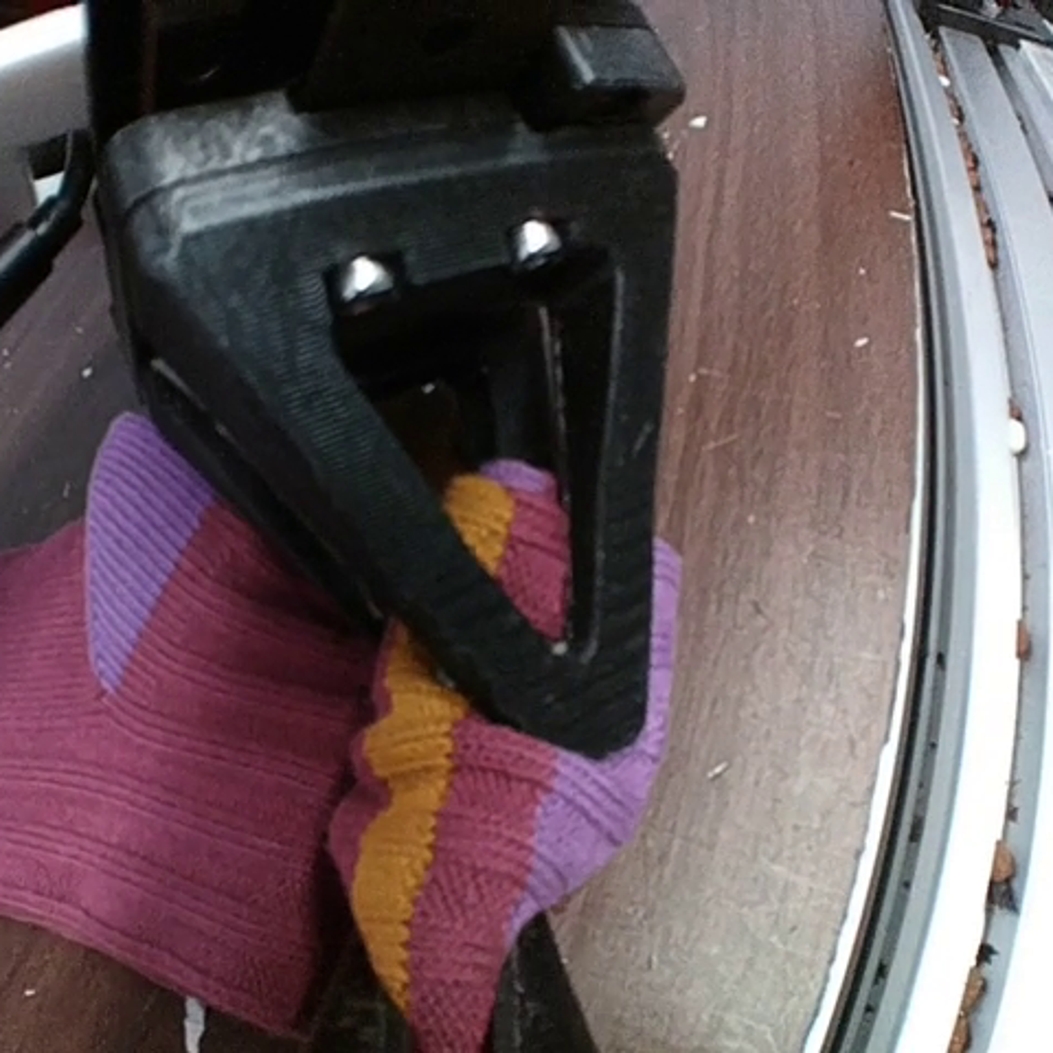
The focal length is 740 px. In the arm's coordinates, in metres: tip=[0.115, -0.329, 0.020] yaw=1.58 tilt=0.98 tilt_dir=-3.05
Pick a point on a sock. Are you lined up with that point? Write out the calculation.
Sock: pixel (446, 836)
Spot straight below the gripper: (461, 927)
Gap right in the picture ≈ 0.004 m
Gap up in the picture ≈ 0.009 m
Picture right, in the arm's axes = (cos(yaw), sin(yaw)) = (cos(1.58), sin(1.58)) = (-0.009, 1.000)
Picture up, in the arm's axes = (-sin(yaw), cos(yaw)) = (-1.000, -0.009)
Move = gap right * picture right + gap up * picture up = 0.004 * (-0.009, 1.000) + 0.009 * (-1.000, -0.009) = (-0.009, 0.004) m
Goal = tip + move = (0.115, -0.329) + (-0.009, 0.004) = (0.106, -0.325) m
Distance to move = sqrt((-0.009)^2 + 0.004^2) = 0.010 m
Lined up (within 0.02 m)? 0.010 < 0.02, so yes
